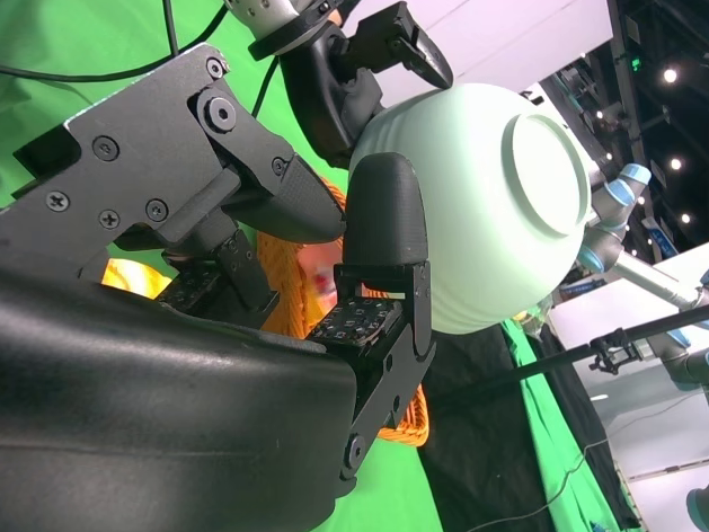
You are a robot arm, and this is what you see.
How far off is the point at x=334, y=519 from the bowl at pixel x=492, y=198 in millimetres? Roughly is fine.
310
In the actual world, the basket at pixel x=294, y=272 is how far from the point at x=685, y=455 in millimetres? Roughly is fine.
1777
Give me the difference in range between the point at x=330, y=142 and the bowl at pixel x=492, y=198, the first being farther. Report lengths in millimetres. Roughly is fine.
57
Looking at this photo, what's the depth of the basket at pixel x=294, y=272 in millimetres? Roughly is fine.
373
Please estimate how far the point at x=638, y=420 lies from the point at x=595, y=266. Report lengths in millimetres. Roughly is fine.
608
